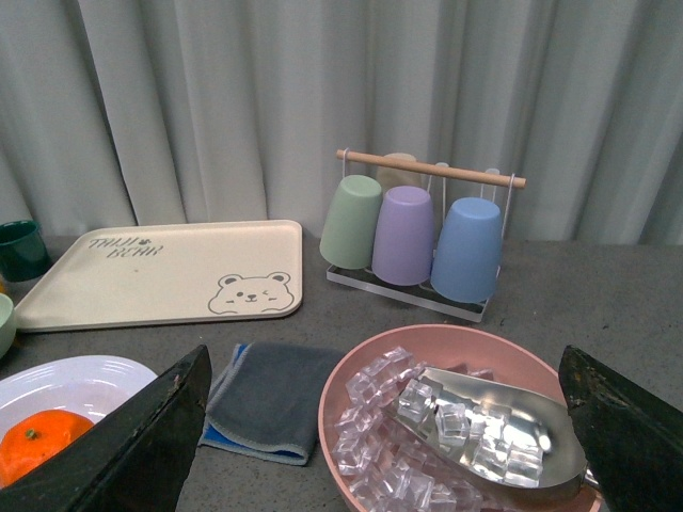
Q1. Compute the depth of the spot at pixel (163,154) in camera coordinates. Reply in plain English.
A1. Along the camera's viewing axis, the spot at pixel (163,154) is 685mm out.

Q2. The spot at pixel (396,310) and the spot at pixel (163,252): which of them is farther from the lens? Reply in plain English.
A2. When the spot at pixel (396,310) and the spot at pixel (163,252) are compared by camera distance, the farther is the spot at pixel (163,252).

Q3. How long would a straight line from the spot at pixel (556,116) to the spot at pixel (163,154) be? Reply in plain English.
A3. The distance from the spot at pixel (556,116) to the spot at pixel (163,154) is 634mm.

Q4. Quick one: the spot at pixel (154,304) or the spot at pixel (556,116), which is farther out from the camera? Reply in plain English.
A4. Between the spot at pixel (556,116) and the spot at pixel (154,304), the object deeper in the scene is the spot at pixel (556,116).

